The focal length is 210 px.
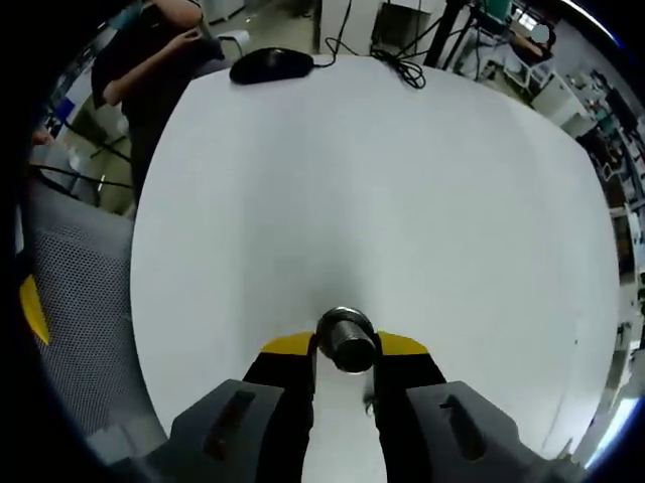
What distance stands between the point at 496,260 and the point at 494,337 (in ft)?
0.253

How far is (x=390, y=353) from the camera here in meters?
0.084

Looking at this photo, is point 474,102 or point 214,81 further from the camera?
point 474,102

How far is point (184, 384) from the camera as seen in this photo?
12.1 centimetres

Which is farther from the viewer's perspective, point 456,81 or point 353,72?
point 456,81

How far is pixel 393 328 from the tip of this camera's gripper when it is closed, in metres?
0.038

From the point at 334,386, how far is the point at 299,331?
52mm

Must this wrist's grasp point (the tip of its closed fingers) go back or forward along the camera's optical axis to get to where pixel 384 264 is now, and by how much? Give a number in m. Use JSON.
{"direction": "forward", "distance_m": 0.032}

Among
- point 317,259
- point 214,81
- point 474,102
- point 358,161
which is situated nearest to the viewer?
point 317,259

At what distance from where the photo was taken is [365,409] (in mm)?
130

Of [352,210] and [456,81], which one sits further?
[456,81]

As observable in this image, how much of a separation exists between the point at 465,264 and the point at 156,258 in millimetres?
283

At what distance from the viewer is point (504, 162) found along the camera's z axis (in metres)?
0.202

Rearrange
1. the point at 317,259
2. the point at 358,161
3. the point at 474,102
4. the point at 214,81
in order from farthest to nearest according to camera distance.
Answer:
the point at 474,102 > the point at 214,81 > the point at 358,161 > the point at 317,259

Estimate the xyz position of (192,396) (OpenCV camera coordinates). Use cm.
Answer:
(-13.0, 14.1, 11.9)

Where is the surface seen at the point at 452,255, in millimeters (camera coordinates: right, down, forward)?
(99, 12, 165)

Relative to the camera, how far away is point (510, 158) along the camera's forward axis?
0.677 ft

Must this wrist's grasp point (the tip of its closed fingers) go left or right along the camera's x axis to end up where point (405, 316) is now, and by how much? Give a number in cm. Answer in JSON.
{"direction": "right", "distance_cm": 4.1}

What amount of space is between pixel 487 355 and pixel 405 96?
0.304 metres

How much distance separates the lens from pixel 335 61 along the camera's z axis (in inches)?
8.82

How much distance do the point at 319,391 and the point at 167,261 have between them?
17.0 centimetres

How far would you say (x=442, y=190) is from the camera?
180mm

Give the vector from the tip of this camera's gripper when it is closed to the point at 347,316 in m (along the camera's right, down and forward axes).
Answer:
(-0.005, -0.008, 0.001)

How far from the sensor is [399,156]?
0.608 feet

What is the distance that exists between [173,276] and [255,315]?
86mm

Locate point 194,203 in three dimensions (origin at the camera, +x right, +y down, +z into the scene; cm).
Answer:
(-13.1, -3.4, 16.1)

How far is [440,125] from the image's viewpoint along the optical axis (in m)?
0.204
